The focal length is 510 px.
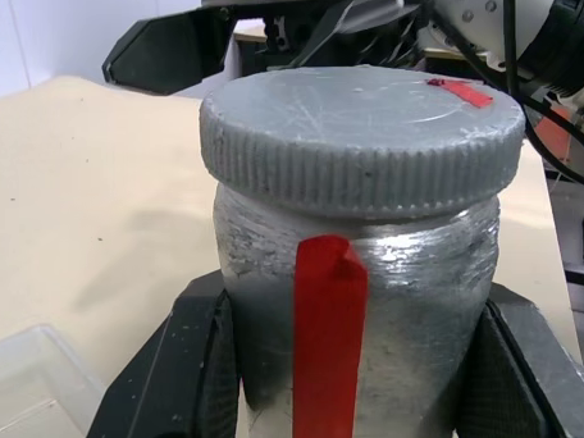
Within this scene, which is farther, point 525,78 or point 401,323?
point 525,78

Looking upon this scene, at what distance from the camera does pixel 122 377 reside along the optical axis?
6.6 cm

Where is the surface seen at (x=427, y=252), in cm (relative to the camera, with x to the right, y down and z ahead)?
(1.7, 0.4, 6.5)

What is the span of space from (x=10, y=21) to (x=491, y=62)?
712 millimetres

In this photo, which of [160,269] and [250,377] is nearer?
[250,377]

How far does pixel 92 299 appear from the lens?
346mm

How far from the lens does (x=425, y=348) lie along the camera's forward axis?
6.9cm

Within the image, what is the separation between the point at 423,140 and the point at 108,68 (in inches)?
6.27

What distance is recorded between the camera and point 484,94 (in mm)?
79

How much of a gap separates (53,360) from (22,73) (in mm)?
628

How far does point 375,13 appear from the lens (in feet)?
0.666

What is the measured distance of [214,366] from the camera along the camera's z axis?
6.7 cm

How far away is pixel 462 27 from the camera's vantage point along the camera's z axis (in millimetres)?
270

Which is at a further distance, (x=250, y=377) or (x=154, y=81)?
(x=154, y=81)

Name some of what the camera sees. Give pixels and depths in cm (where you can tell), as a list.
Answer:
- lid (357,121): 6.8 cm
- clear box (4,357)
- red strip (327,392): 7.0 cm

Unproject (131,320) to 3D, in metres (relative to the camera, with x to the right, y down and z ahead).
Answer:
(-0.103, 0.066, 0.322)

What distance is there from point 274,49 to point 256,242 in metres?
0.180

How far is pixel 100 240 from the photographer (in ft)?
1.377
